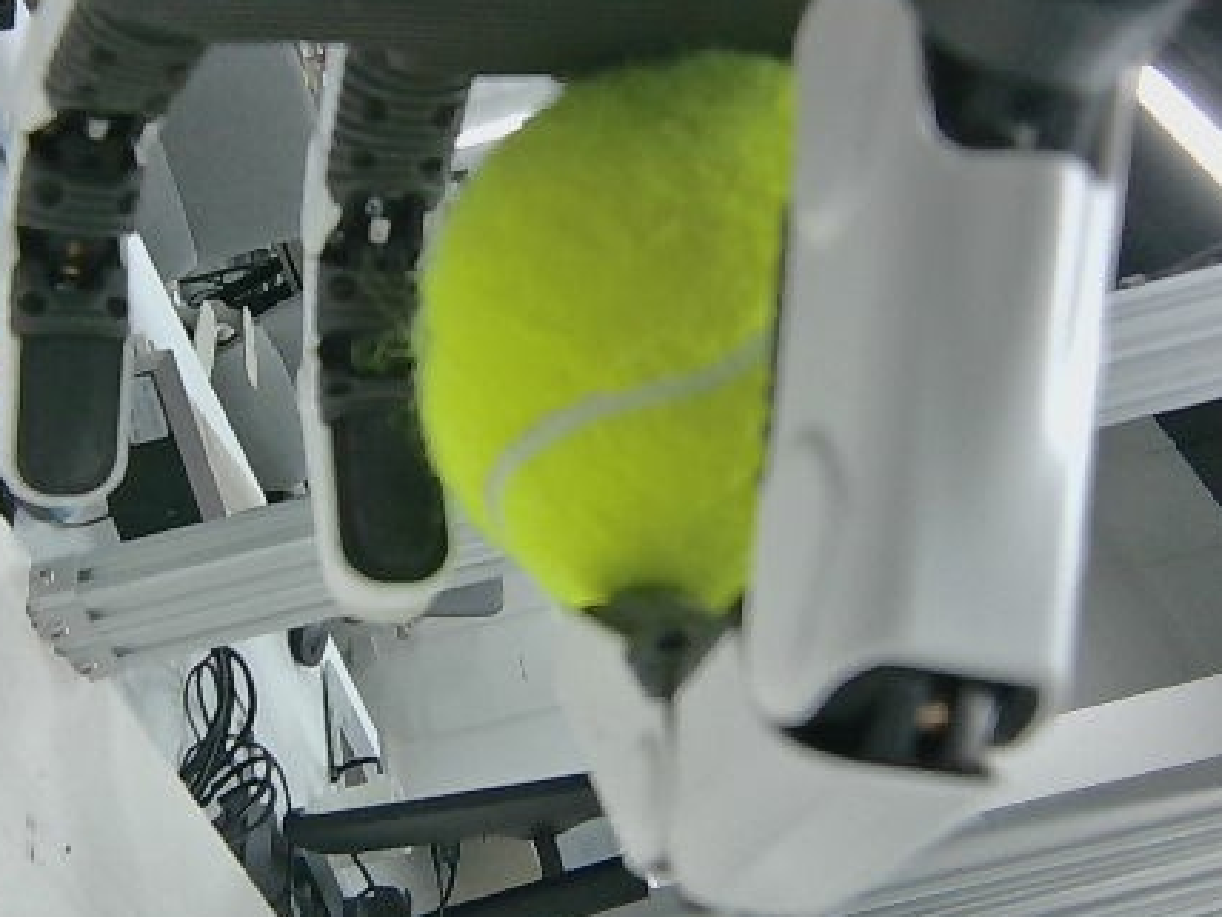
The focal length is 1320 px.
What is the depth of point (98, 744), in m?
0.690
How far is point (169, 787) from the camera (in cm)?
78.4
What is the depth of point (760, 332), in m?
0.107
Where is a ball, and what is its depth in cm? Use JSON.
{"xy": [615, 335], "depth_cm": 10.9}
